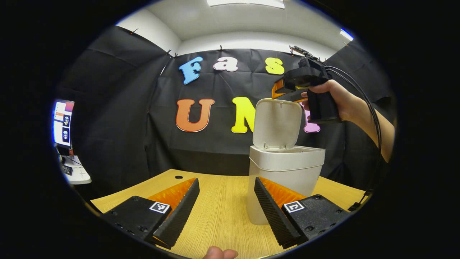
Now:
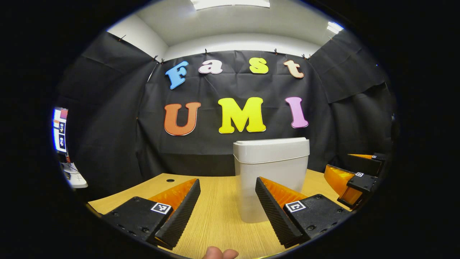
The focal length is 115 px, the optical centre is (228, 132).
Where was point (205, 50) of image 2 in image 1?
[220, 47]
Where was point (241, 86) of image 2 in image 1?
[256, 85]
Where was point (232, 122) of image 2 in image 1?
[246, 122]
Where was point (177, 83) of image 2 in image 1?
[191, 79]
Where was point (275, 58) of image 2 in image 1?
[291, 59]
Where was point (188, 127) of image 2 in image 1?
[200, 124]
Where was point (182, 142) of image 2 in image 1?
[193, 138]
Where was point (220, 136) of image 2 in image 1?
[232, 135]
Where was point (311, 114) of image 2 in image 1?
[323, 119]
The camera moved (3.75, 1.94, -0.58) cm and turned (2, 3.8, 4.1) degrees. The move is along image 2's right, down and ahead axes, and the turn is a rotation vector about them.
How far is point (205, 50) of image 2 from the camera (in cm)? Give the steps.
Same point in image 1: (220, 47)
Lens distortion: too large to triangulate
Estimated depth ~ 89.1 cm
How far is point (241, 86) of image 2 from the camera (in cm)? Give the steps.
Same point in image 1: (256, 85)
Lens distortion: too large to triangulate
Estimated depth ~ 85.9 cm
